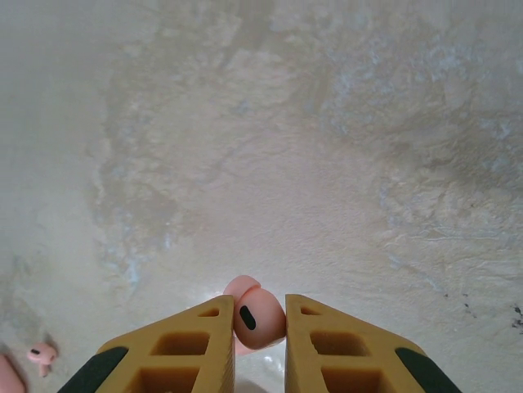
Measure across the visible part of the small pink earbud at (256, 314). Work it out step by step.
Actual span: about 2.0 cm
Endpoints: (248, 276), (263, 348)
Span in the image = sqrt((263 - 248)^2 + (348 - 276)^2) = 74 px
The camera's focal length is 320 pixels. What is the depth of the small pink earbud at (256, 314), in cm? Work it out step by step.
Depth = focal length * actual span / span in the image = 320 * 2.0 / 74 = 8.6 cm
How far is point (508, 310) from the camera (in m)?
0.127
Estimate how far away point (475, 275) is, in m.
0.132
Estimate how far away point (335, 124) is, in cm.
15.3
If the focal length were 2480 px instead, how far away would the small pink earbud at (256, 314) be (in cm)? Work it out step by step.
Depth = focal length * actual span / span in the image = 2480 * 2.0 / 74 = 67.0 cm
